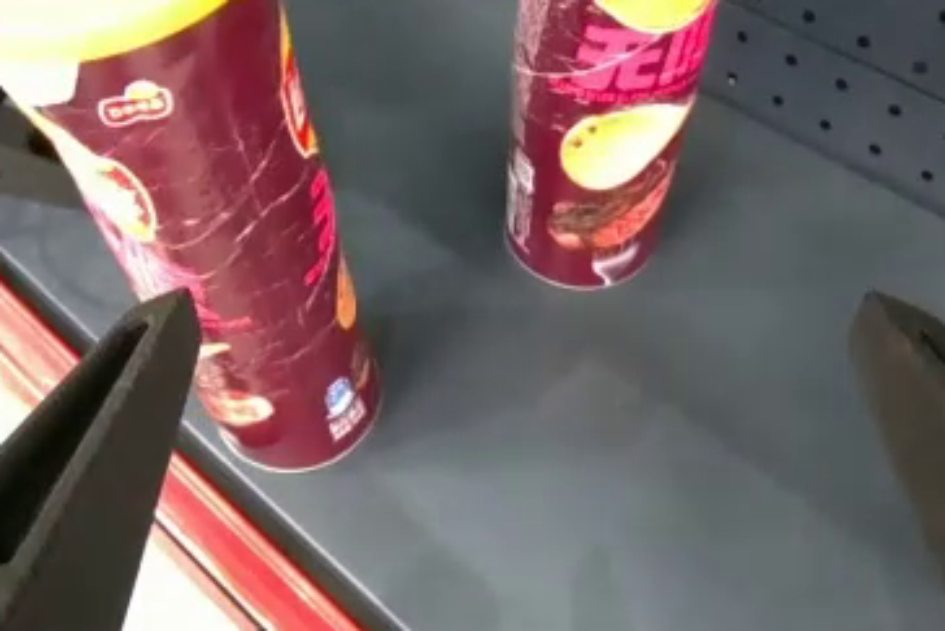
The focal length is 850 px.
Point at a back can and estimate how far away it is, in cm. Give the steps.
Pixel: (629, 63)
Edges: (517, 77), (696, 87)
Apparent span = sqrt((696 - 517)**2 + (87 - 77)**2) = 179 px
Physical span ~ 5.7 cm
Depth = focal length * physical span / apparent span = 850 * 5.7 / 179 = 27.1 cm
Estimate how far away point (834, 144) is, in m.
0.385
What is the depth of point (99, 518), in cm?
8.8
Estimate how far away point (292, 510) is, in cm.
31.1
